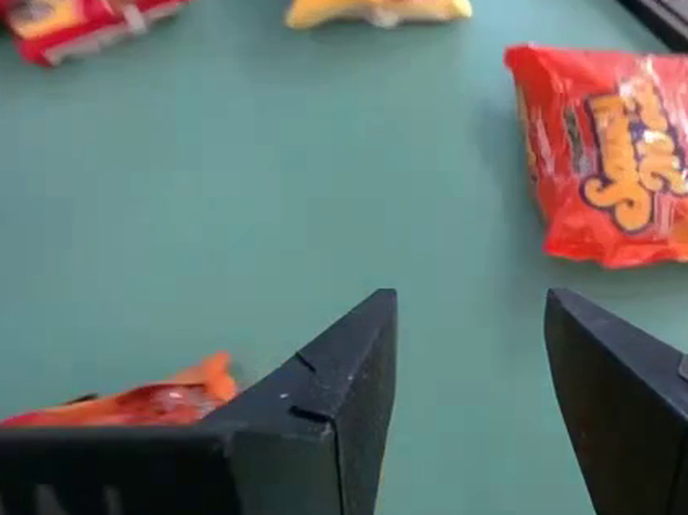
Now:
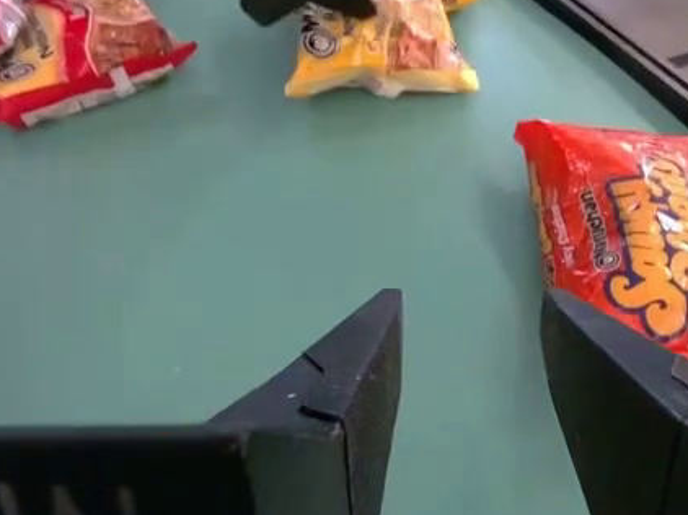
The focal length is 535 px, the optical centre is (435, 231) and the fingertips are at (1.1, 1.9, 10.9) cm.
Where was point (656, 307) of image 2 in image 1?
[624, 205]
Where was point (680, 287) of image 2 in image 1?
[646, 188]
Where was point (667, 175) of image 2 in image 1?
[641, 91]
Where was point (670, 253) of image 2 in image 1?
[639, 159]
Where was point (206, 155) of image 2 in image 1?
[219, 86]
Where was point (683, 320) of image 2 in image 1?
[648, 216]
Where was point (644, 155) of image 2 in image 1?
[621, 74]
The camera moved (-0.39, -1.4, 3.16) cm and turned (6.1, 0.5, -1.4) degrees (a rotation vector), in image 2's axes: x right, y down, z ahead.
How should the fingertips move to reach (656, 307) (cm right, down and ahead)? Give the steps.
Same point in image 1: (624, 205)
Lens distortion: small
Without the rotation = (624, 205) rotated by (-6.1, -0.5, 1.4) degrees = (619, 267)
Disparity in y = 267 - 307 = -40 px
Pixels from centre = 267 - 231 = 36 px
Depth = (focal length * move down - pixels from centre * move ahead) / disparity = (535 * (-1.4) - 36 * 3.16) / (-40) = (-749 - 113.76) / (-40) = -862.76 / (-40) = 21.6 cm
Right of the camera = (x - centre x) * depth / focal length = (656 - 435) * 21.6 / 535 = 8.9 cm
Down from the camera = (y - centre y) * depth / focal length = (307 - 231) * 21.6 / 535 = 3.1 cm
From the fingertips = (right, down, depth) - fingertips = (8.9, 3.1, 21.6) - (1.1, 1.9, 10.9) = (7.8, 1.2, 10.7) cm
If I closed now, would that point be between the fingertips? no
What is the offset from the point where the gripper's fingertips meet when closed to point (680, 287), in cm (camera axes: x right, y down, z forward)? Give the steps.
Same point in image 1: (646, 188)
Lens distortion: small
Without the rotation = (646, 188) rotated by (-6.1, -0.5, 1.4) degrees = (640, 250)
Disparity in x = 640 - 680 = -40 px
Pixels from centre = 640 - 435 = 205 px
Depth = (focal length * move right - pixels from centre * move ahead) / disparity = (535 * (-0.39) - 205 * 3.16) / (-40) = (-208.65 - 647.8) / (-40) = -856.45 / (-40) = 21.4 cm
Right of the camera = (x - centre x) * depth / focal length = (680 - 435) * 21.4 / 535 = 9.8 cm
Down from the camera = (y - centre y) * depth / focal length = (287 - 231) * 21.4 / 535 = 2.2 cm
From the fingertips = (right, down, depth) - fingertips = (9.8, 2.2, 21.4) - (1.1, 1.9, 10.9) = (8.7, 0.3, 10.5) cm
If I closed now, would that point be between the fingertips? no
